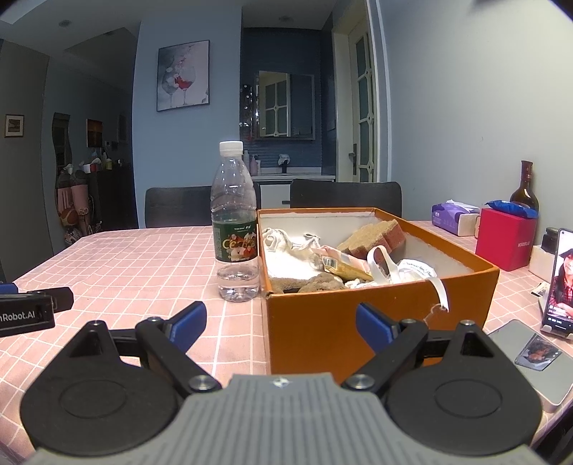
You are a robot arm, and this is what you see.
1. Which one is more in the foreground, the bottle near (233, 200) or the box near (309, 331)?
box
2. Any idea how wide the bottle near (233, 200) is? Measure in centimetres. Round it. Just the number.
6
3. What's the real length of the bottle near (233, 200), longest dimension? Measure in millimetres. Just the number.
222
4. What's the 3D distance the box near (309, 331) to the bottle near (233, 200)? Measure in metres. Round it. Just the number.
0.22
